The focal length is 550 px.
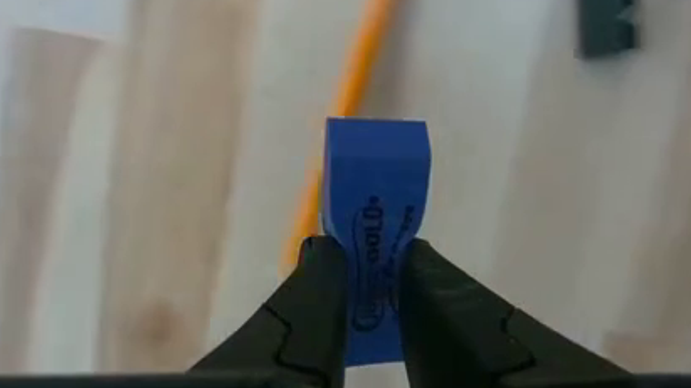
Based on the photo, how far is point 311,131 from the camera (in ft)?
0.607

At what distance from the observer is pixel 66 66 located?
182mm

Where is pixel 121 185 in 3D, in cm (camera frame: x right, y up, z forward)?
(-7.9, 0.3, 18.8)

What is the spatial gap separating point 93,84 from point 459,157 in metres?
0.128

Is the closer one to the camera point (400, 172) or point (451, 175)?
point (400, 172)

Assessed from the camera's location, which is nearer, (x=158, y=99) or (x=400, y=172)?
(x=400, y=172)

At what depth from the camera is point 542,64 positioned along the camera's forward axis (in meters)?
0.181

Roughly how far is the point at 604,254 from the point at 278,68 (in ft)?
0.422

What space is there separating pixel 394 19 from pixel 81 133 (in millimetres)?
115

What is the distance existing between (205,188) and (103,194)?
1.45 inches

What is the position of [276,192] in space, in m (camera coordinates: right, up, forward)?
(-0.024, 0.001, 0.189)

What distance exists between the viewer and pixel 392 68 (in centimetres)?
18.2

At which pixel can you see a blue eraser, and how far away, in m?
(372, 217), 0.098 m

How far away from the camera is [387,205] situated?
0.098 metres

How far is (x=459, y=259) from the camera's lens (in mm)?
192

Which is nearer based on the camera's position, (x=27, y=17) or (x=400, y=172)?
(x=400, y=172)

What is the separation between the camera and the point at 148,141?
186mm

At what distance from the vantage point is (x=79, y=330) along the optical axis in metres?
0.197
